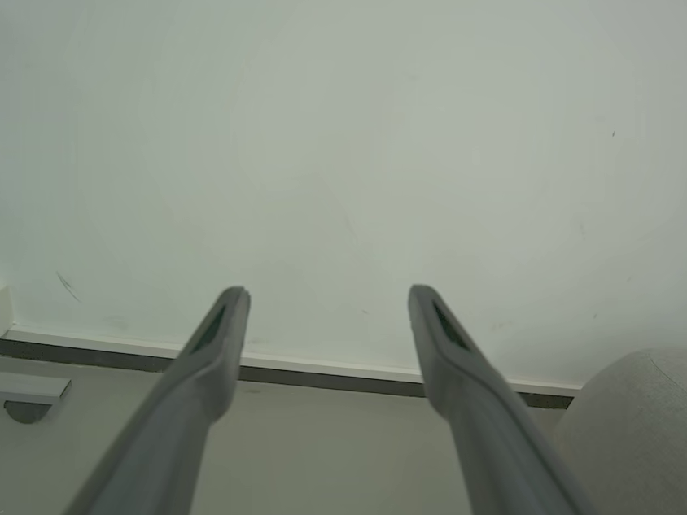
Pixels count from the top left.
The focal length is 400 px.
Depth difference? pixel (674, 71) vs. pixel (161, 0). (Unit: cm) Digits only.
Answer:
12.6
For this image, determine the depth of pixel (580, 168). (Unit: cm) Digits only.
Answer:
69.8
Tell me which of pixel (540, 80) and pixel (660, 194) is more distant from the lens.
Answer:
pixel (660, 194)
